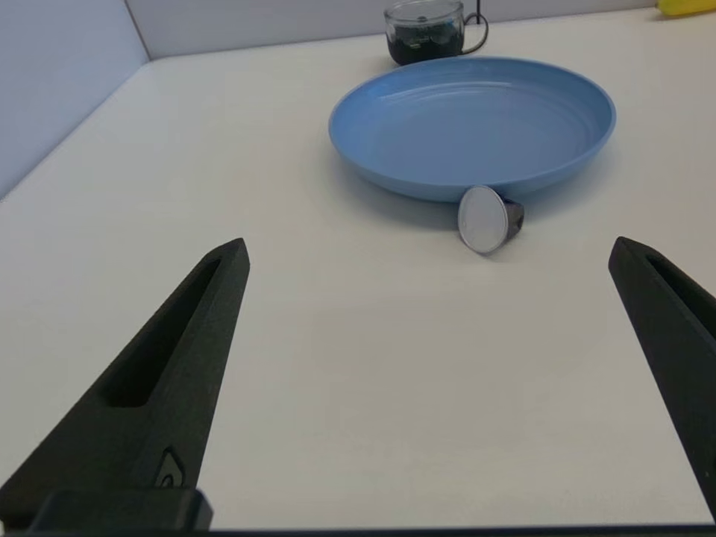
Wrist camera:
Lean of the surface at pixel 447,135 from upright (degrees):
88 deg
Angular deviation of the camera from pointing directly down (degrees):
49 deg
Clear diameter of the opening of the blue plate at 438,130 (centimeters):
19 centimetres
